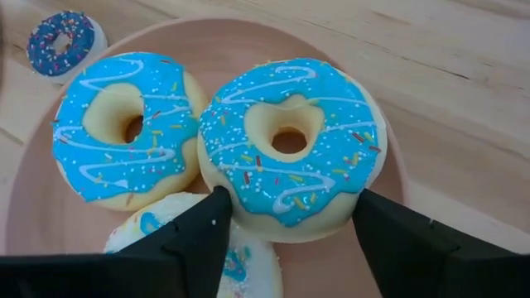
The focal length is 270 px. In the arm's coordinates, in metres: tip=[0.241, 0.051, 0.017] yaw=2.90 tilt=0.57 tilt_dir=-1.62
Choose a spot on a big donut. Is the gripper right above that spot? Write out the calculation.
Big donut: pixel (295, 189)
Where the gripper would land: (292, 196)
Offset right in the picture: about 0.002 m
Offset up in the picture: about 0.001 m
Picture right, in the arm's axes = (cos(yaw), sin(yaw)) = (cos(2.90), sin(2.90)) = (-0.971, 0.239)
Picture up, in the arm's axes = (-sin(yaw), cos(yaw)) = (-0.239, -0.971)
Move = offset right * picture right + offset up * picture up = 0.002 * (-0.971, 0.239) + 0.001 * (-0.239, -0.971) = (-0.002, 0.000) m
New position = tip + move = (0.241, 0.051) + (-0.002, 0.000) = (0.239, 0.051) m
Distance to move = sqrt((-0.002)^2 + 0.000^2) = 0.002 m
Lined up (within 0.02 m)? 0.002 < 0.02, so yes
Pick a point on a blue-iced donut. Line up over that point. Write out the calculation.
Blue-iced donut: pixel (69, 26)
Where the gripper would land: (292, 196)
Offset right in the picture: about -0.140 m
Offset up in the picture: about 0.109 m
Picture right, in the arm's axes = (cos(yaw), sin(yaw)) = (cos(2.90), sin(2.90)) = (-0.971, 0.239)
Picture up, in the arm's axes = (-sin(yaw), cos(yaw)) = (-0.239, -0.971)
Move = offset right * picture right + offset up * picture up = -0.140 * (-0.971, 0.239) + 0.109 * (-0.239, -0.971) = (0.110, -0.139) m
New position = tip + move = (0.241, 0.051) + (0.110, -0.139) = (0.351, -0.088) m
Distance to move = sqrt(0.110^2 + (-0.139)^2) = 0.177 m
Lined up before the move (within 0.02 m)? 0.177 >= 0.02, so no
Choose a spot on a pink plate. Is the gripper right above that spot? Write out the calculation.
Pink plate: pixel (55, 224)
Where the gripper would land: (292, 196)
Offset right in the picture: about -0.140 m
Offset up in the picture: about -0.015 m
Picture right, in the arm's axes = (cos(yaw), sin(yaw)) = (cos(2.90), sin(2.90)) = (-0.971, 0.239)
Picture up, in the arm's axes = (-sin(yaw), cos(yaw)) = (-0.239, -0.971)
Move = offset right * picture right + offset up * picture up = -0.140 * (-0.971, 0.239) + (-0.015) * (-0.239, -0.971) = (0.140, -0.019) m
New position = tip + move = (0.241, 0.051) + (0.140, -0.019) = (0.381, 0.032) m
Distance to move = sqrt(0.140^2 + (-0.019)^2) = 0.141 m
Lined up (within 0.02 m)? 0.141 >= 0.02, so no
